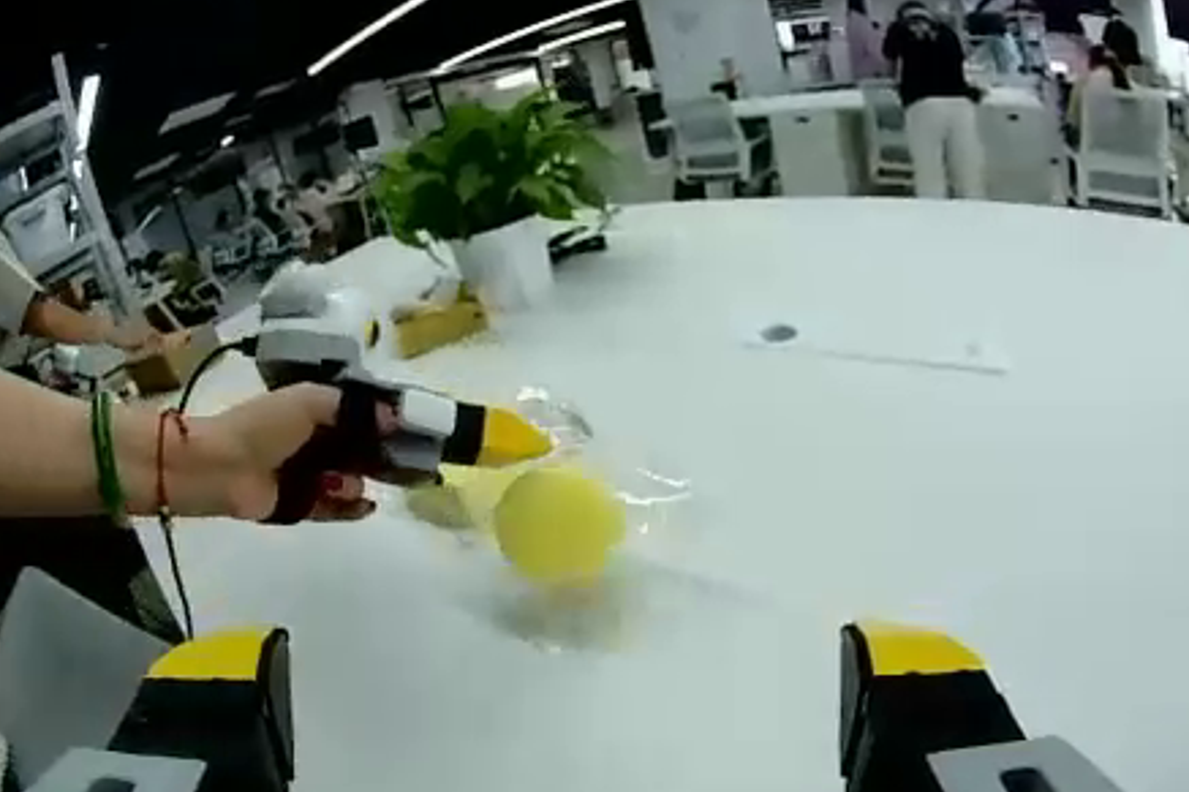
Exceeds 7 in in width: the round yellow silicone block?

no

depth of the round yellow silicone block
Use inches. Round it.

13 in

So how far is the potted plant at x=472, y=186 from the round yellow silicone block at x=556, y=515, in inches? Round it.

21 in

